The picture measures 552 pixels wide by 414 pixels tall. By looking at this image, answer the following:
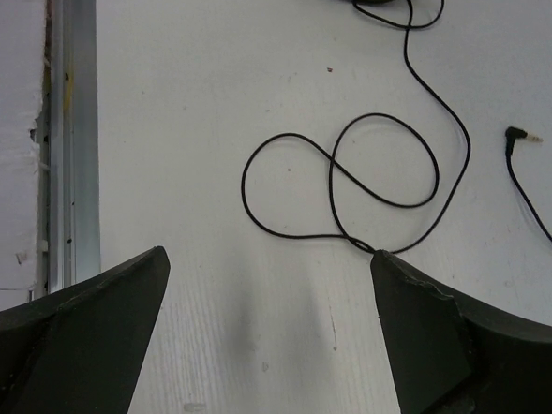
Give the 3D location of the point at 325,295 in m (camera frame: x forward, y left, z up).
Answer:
(0.252, -0.035, -0.062)

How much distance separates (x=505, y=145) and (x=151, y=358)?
30.7cm

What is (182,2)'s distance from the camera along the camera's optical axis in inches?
12.85

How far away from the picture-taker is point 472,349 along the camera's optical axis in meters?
0.07

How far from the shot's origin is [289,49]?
0.31 meters

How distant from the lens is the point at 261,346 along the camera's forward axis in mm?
243

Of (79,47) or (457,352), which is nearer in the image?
(457,352)

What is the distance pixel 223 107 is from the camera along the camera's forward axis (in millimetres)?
296

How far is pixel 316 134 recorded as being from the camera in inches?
11.37

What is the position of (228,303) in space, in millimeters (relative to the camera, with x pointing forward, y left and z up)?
(251, 33, -67)

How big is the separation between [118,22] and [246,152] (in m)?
0.17

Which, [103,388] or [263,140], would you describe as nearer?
[103,388]

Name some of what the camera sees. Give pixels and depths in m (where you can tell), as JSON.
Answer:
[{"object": "metal rail", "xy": [73, 128], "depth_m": 0.292}, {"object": "small plug", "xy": [516, 134], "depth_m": 0.284}, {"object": "long black cord", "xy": [334, 162]}]

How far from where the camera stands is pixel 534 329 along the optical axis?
0.07 m

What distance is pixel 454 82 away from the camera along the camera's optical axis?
0.992 feet

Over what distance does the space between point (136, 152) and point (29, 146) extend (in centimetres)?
8.2

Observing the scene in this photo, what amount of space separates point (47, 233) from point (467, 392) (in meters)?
0.29

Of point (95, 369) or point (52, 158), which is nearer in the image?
point (95, 369)
